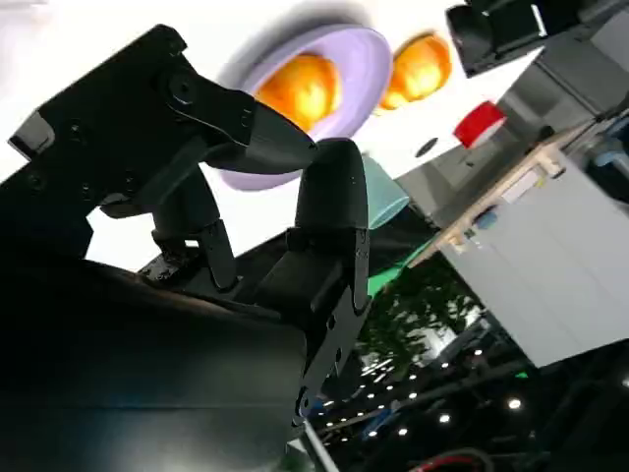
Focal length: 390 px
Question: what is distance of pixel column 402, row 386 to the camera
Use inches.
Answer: About 190.1 inches from the camera.

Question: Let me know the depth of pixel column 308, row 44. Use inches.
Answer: Somewhere near 10.7 inches.

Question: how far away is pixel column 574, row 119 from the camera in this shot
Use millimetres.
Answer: Close to 2049 millimetres.

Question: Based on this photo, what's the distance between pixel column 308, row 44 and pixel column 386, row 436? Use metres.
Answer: 5.332 metres

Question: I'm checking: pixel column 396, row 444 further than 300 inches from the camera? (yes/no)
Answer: no

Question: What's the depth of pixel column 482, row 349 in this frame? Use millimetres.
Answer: It's roughly 4458 millimetres from the lens.

